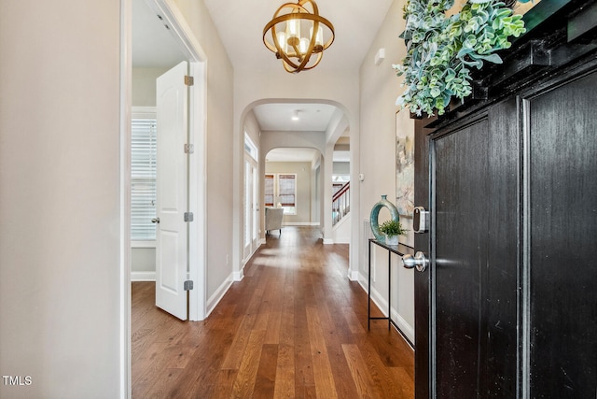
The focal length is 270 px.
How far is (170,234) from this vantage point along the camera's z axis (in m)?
2.63

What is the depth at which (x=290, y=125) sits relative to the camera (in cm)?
684

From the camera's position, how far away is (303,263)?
16.0ft

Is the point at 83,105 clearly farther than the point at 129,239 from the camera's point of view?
No

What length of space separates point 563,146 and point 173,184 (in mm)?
2681

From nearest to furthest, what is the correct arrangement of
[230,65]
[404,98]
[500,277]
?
[500,277], [404,98], [230,65]

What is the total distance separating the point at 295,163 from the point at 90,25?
35.7 ft

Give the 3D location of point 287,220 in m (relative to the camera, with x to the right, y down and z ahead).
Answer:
(-0.47, 0.94, 12.01)

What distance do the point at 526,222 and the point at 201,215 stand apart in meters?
2.37

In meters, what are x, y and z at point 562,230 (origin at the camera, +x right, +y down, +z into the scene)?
(0.48, 0.06, 0.49)

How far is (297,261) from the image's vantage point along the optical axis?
5020mm

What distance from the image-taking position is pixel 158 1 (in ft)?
5.57

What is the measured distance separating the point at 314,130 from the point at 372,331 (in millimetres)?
5731

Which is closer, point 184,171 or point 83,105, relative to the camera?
point 83,105

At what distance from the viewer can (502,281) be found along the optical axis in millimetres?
618

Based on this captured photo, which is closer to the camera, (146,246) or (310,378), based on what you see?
(310,378)

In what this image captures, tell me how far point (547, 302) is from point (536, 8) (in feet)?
1.78

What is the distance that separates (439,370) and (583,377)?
51cm

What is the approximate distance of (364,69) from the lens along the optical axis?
11.6ft

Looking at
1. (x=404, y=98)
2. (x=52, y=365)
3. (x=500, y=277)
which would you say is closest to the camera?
(x=500, y=277)

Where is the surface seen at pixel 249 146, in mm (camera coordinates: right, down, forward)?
(-1033, -1122, 5762)

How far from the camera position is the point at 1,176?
0.78 metres

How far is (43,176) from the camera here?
91 cm
